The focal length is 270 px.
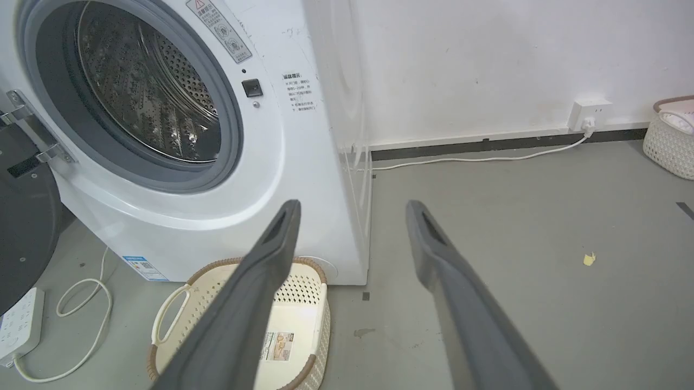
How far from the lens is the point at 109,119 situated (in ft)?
1.658

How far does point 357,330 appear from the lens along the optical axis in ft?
1.825

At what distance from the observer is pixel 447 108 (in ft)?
2.776

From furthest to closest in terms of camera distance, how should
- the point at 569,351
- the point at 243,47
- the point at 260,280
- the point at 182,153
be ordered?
the point at 182,153 > the point at 569,351 > the point at 243,47 > the point at 260,280

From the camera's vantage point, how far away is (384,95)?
2.768ft

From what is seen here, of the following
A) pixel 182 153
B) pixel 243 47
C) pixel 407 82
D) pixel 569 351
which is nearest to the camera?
pixel 243 47

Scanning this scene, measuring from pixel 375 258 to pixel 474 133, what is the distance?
1.795 ft

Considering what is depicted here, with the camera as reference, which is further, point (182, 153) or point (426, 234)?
point (182, 153)

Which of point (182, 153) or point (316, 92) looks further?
point (182, 153)

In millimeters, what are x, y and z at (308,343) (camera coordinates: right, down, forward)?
(-77, 315, 542)

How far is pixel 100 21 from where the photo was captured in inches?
17.14

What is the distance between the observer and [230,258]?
22.88 inches

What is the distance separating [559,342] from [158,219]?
0.815 m

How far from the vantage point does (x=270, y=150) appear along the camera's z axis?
409mm

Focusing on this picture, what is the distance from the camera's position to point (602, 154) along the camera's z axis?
820mm

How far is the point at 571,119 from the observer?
32.27 inches

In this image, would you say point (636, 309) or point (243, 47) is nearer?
point (243, 47)

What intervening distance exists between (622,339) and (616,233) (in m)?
0.279

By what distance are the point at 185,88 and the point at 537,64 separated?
3.154 feet

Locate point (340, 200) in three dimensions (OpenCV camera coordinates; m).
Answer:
(-0.008, 0.015, 0.433)

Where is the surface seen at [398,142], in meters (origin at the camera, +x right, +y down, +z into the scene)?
(0.188, -0.171, 0.938)

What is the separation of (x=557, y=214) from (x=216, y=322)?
2.823ft

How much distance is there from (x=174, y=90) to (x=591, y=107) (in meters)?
1.169
